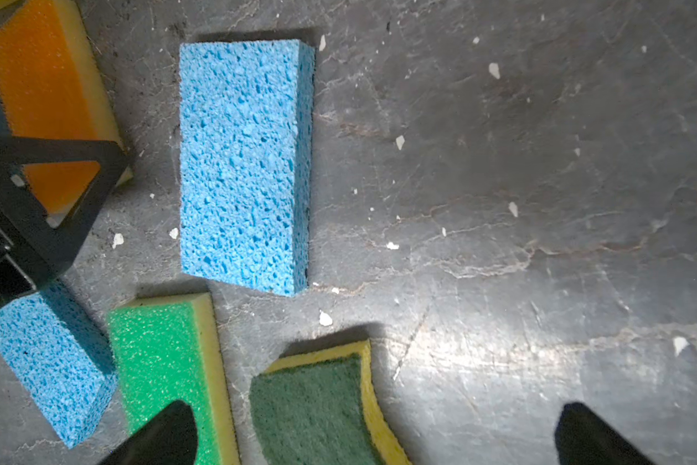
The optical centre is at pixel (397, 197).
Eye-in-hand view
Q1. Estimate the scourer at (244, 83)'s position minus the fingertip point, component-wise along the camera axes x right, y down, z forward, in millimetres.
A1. (-67, -108, 94)

